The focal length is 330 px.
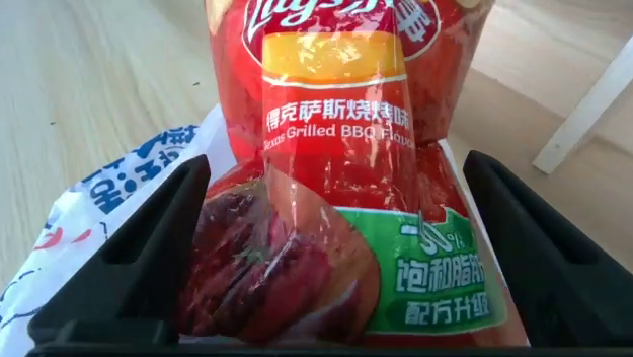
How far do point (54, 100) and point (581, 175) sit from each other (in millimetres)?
538

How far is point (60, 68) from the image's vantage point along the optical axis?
370 millimetres

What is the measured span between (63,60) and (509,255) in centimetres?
48.2

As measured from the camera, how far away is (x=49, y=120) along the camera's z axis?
31.1 cm

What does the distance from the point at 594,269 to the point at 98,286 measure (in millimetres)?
107

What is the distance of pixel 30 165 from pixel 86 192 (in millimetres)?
102

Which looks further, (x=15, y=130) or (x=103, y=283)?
(x=15, y=130)

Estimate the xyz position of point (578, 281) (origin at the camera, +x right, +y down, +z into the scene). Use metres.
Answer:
(0.056, 0.022, 0.070)

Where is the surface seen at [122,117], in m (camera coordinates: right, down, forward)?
(-0.193, -0.061, 0.326)

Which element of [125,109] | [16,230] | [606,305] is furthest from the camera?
[125,109]

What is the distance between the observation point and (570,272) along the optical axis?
72mm

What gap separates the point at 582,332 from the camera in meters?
0.07

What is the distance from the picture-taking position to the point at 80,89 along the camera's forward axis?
1.142 ft

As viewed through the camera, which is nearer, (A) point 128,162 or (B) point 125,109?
(A) point 128,162

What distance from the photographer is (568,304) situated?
0.07 meters

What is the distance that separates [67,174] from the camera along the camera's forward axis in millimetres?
269

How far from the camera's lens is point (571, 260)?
7.9 cm

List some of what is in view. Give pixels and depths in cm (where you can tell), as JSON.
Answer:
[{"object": "crisps", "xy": [336, 117]}, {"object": "shopping bag", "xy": [125, 189], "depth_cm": 21.8}]
